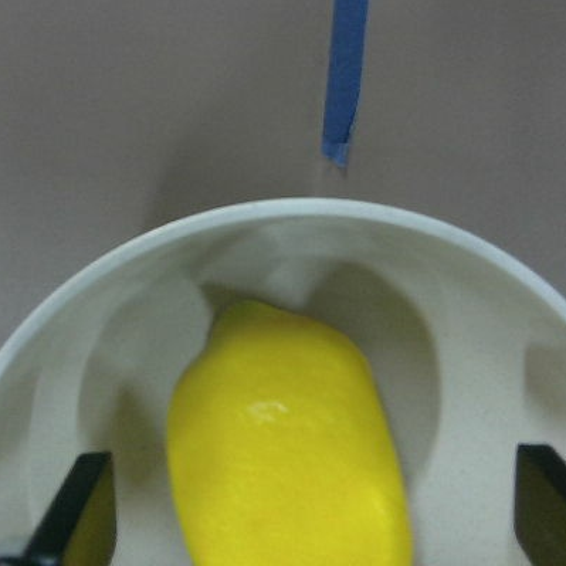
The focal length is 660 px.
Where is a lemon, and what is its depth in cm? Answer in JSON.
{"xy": [284, 467], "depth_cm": 15.4}
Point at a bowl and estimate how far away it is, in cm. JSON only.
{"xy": [105, 356], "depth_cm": 19.2}
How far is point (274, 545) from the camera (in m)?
0.154
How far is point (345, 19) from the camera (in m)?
0.191
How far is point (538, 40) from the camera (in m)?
0.193
